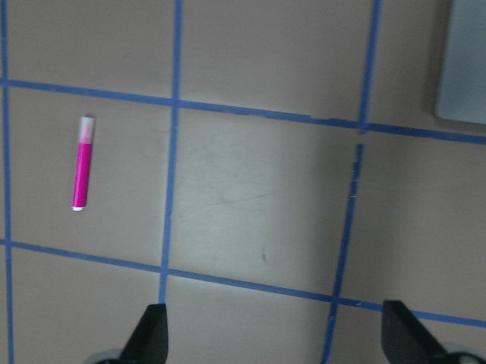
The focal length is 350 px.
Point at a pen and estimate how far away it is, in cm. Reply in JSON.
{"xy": [86, 124], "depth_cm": 47.7}
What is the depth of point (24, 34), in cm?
47.0
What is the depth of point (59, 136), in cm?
49.0
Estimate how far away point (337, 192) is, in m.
0.46
